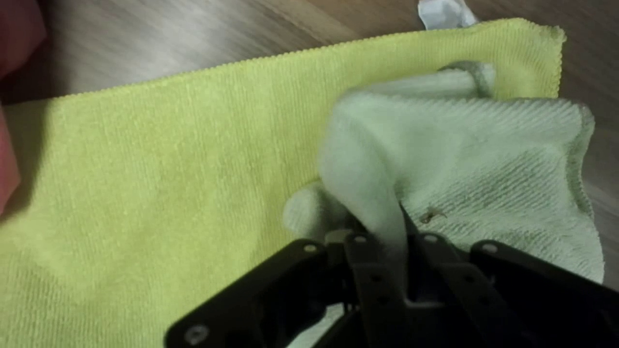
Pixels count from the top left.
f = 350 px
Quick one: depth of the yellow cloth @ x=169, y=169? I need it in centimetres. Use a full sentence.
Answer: The distance from the camera to the yellow cloth @ x=169, y=169 is 17.3 cm.
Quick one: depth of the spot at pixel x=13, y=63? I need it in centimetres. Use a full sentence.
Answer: The distance from the camera to the spot at pixel x=13, y=63 is 15.7 cm.
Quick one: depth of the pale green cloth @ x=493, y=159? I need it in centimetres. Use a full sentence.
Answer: The distance from the camera to the pale green cloth @ x=493, y=159 is 15.9 cm.
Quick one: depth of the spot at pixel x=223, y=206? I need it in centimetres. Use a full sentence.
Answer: The distance from the camera to the spot at pixel x=223, y=206 is 17.6 cm.
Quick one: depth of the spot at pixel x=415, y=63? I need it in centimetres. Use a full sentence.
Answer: The distance from the camera to the spot at pixel x=415, y=63 is 17.3 cm.
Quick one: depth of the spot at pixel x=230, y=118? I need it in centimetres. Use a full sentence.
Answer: The distance from the camera to the spot at pixel x=230, y=118 is 17.2 cm.
